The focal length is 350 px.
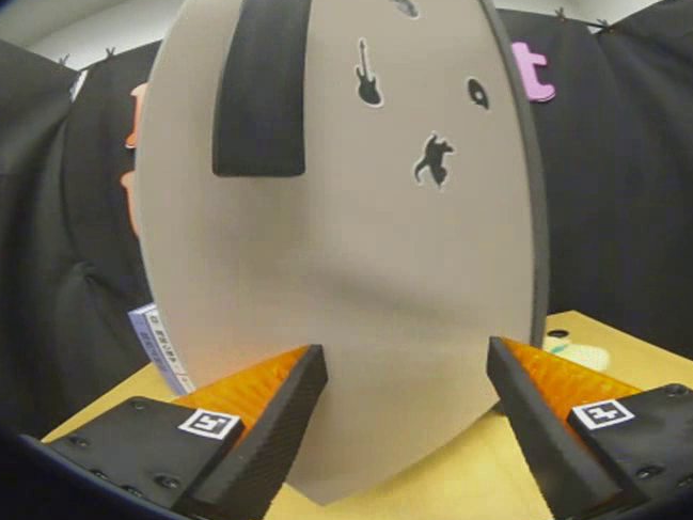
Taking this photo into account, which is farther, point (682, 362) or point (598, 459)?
point (682, 362)

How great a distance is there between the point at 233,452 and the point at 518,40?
1.227 m

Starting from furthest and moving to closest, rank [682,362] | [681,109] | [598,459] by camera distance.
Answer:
[681,109] → [682,362] → [598,459]

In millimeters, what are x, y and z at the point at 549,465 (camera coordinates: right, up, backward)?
(51, -67, -68)

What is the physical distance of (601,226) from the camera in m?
0.876

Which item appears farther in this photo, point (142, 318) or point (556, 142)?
point (556, 142)

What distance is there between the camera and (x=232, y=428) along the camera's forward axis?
0.275 feet

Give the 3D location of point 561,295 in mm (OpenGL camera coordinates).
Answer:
(653, -140, -931)

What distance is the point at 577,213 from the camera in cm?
87.5

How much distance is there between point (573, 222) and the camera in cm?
88.2

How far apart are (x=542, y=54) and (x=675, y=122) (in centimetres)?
51.0

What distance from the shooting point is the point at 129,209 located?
0.895 metres

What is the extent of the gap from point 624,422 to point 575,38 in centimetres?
131.2

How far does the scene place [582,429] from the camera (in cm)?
6.7

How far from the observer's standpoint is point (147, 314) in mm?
519

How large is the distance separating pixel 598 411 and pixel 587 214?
41.69 inches

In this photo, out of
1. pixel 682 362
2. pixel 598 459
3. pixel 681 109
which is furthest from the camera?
pixel 681 109

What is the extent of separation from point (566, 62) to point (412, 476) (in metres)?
1.280

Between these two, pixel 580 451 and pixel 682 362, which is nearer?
pixel 580 451

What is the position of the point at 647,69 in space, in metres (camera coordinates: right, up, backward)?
(0.966, 0.705, -0.649)

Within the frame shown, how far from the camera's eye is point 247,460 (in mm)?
73

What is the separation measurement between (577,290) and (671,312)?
1.260ft

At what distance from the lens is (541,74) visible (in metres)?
0.799
